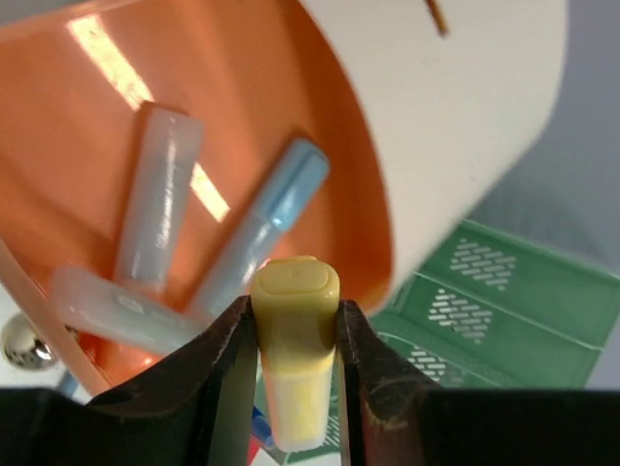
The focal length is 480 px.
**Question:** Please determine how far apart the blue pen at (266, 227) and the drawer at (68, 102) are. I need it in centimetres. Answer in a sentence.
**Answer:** The estimated distance from the drawer at (68, 102) to the blue pen at (266, 227) is 10 cm.

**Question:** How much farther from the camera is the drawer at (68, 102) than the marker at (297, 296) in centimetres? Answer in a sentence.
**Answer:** Seen from the camera, the drawer at (68, 102) lies further off than the marker at (297, 296) by about 4 cm.

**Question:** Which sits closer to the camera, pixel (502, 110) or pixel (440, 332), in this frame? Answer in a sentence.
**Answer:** Out of pixel (502, 110) and pixel (440, 332), closest to the camera is pixel (502, 110).

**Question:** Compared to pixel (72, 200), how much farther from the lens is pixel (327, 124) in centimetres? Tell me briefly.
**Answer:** The extra depth of pixel (327, 124) over pixel (72, 200) is 6 cm.

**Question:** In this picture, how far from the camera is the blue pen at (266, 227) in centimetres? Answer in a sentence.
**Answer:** The range from the camera to the blue pen at (266, 227) is 24 cm.

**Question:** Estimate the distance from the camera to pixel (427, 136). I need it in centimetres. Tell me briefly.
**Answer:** The camera depth at pixel (427, 136) is 20 cm.

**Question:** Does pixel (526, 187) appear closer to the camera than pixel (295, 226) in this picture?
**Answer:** No.

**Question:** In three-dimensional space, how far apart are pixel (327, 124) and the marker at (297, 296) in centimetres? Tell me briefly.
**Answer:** Pixel (327, 124) and the marker at (297, 296) are 13 cm apart.

